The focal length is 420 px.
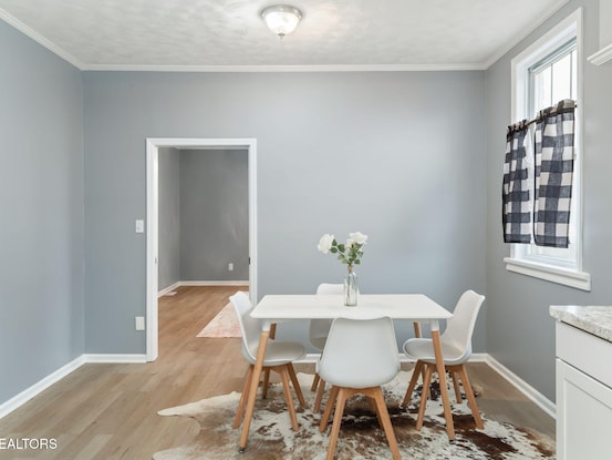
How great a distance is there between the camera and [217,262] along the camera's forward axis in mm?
8147

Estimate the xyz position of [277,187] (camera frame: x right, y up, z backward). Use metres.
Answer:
(-0.26, 0.38, -3.87)

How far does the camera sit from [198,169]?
8100 millimetres

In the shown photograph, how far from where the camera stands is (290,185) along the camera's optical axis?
3.87m

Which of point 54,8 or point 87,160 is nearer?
point 54,8

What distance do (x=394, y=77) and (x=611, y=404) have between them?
321 cm

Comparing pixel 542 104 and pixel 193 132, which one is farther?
pixel 193 132

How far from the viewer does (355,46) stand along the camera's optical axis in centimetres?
334

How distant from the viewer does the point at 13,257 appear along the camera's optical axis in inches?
116

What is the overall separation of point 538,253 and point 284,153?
223 centimetres

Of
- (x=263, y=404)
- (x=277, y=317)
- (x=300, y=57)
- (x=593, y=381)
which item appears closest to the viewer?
(x=593, y=381)

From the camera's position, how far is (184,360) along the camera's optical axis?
3.88 m

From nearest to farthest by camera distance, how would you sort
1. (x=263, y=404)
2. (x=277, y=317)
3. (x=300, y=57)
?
(x=277, y=317) → (x=263, y=404) → (x=300, y=57)

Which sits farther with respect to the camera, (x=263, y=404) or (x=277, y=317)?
(x=263, y=404)

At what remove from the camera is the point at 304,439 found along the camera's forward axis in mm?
2431

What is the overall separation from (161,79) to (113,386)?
2632mm

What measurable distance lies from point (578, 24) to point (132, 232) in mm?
3672

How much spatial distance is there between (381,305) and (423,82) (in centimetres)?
221

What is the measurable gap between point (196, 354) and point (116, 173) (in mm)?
1829

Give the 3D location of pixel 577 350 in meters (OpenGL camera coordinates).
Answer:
(0.89, -0.40, -1.38)

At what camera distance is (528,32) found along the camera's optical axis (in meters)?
3.05

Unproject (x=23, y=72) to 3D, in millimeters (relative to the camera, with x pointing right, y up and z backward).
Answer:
(-2011, 1120, -3048)

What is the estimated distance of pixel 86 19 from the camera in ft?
9.61
